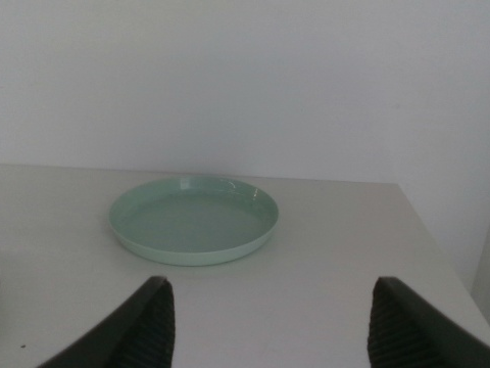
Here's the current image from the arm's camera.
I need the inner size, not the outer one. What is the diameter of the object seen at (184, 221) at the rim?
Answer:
roughly 7 in
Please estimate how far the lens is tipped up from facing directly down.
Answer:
roughly 67 degrees
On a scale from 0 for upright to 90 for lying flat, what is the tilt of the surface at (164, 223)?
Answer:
roughly 90 degrees
